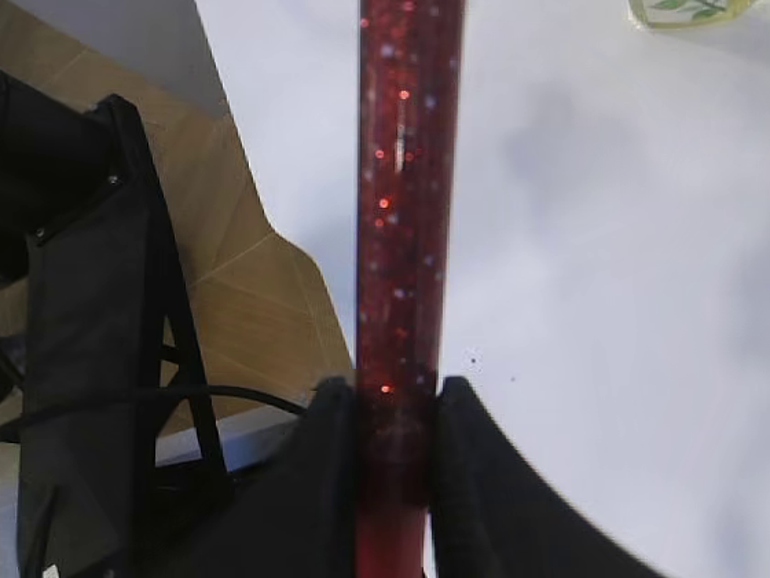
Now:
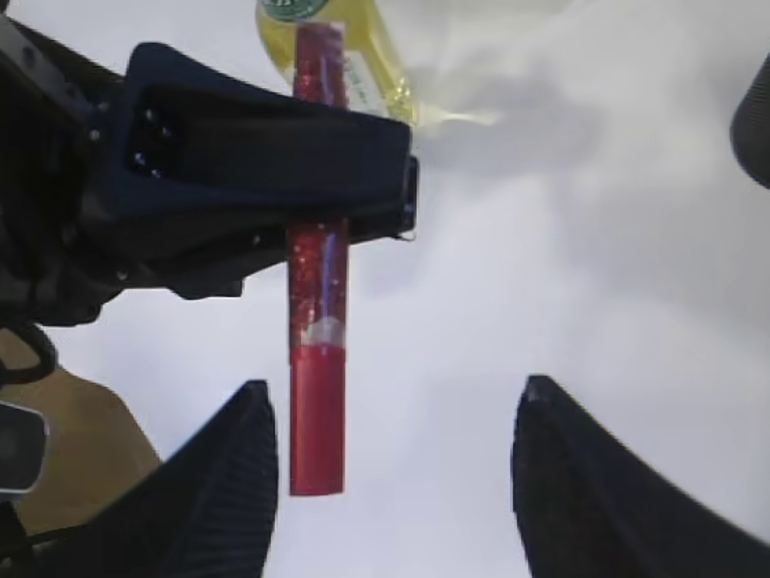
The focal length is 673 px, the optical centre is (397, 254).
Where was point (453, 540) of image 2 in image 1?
[680, 551]
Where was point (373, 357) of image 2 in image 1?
[620, 292]
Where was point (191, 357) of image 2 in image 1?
hidden
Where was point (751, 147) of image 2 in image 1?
out of view
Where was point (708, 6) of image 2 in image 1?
out of view
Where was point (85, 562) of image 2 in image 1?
on the gripper
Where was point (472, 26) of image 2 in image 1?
out of view
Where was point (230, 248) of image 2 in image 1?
moved
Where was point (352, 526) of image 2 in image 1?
hidden
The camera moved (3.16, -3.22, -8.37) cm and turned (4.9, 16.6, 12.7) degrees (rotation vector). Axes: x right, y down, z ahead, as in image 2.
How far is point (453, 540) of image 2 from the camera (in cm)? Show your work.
Same point in image 1: (680, 551)
Lens distortion: small
Without the rotation = (680, 551) rotated by (-4.9, -16.6, -12.7) degrees = (537, 546)
Parallax in x = 537 - 453 = 84 px
Pixels from centre = 537 - 397 = 140 px
Depth = (focal length · move right - pixels from centre · move ahead) / parallax = (673 · 3.16 - 140 · (-8.37)) / 84 = (2126.68 - (-1171.8)) / 84 = 3298.48 / 84 = 39.3 cm
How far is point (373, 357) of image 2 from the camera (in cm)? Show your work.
Same point in image 1: (620, 292)
Lens distortion: small
Without the rotation = (620, 292) rotated by (-4.9, -16.6, -12.7) degrees = (428, 320)
Parallax in x = 428 - 373 = 55 px
Pixels from centre = 428 - 397 = 31 px
Depth = (focal length · move right - pixels from centre · move ahead) / parallax = (673 · 3.16 - 31 · (-8.37)) / 55 = (2126.68 - (-259.47)) / 55 = 2386.15 / 55 = 43.4 cm
